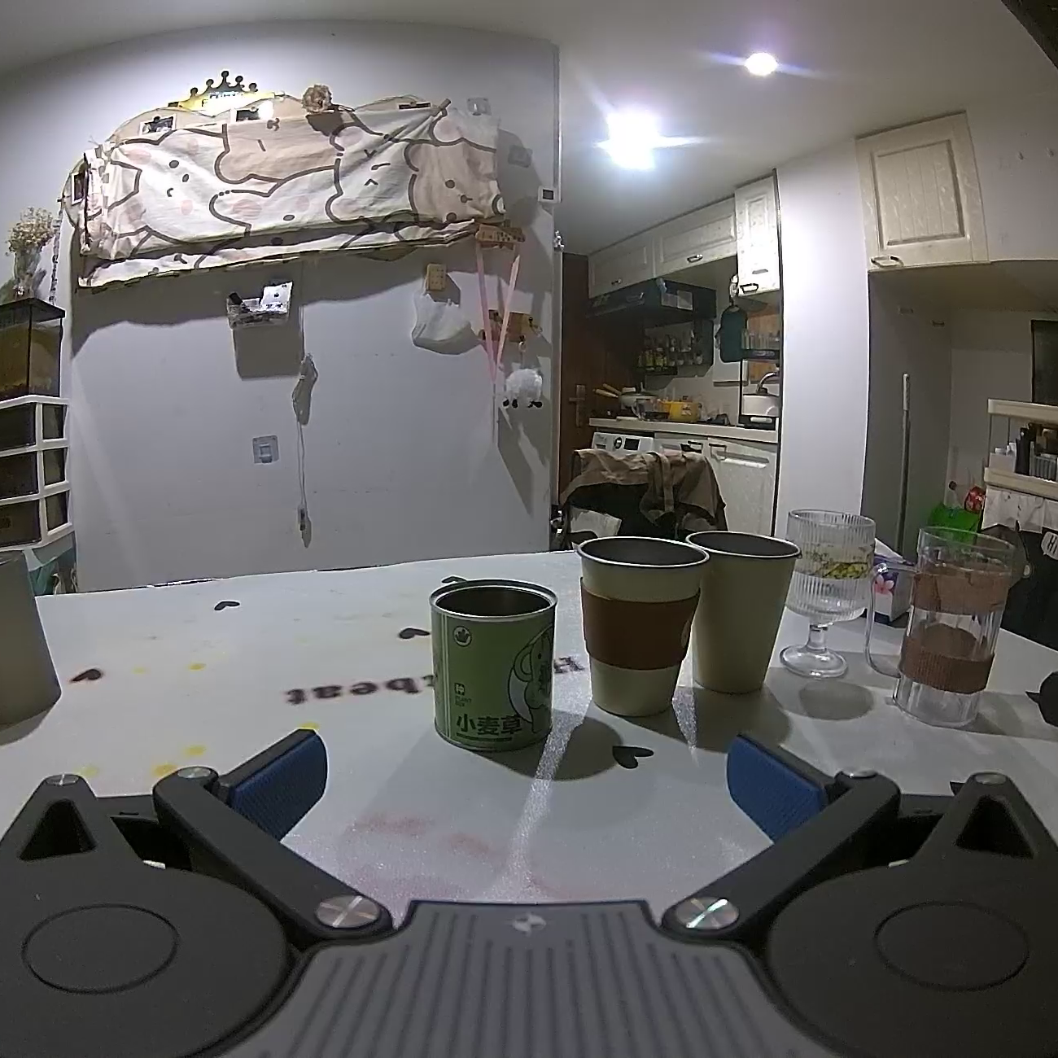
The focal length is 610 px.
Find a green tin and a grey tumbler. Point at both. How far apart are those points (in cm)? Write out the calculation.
Green tin: pixel (494, 630), depth ~ 31.3 cm
Grey tumbler: pixel (15, 677), depth ~ 31.1 cm
Difference across the image ~ 34.3 cm
Depth difference = 31.3 - 31.1 = 0.2 cm
Straight-line distance = sqrt(difference across the image**2 + depth difference**2) = sqrt(34.3**2 + 0.2**2) = 34.3 cm
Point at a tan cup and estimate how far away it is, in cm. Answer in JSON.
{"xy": [747, 578], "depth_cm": 37.1}
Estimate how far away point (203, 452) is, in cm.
111.4
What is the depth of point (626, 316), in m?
3.133
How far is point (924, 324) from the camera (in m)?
1.590
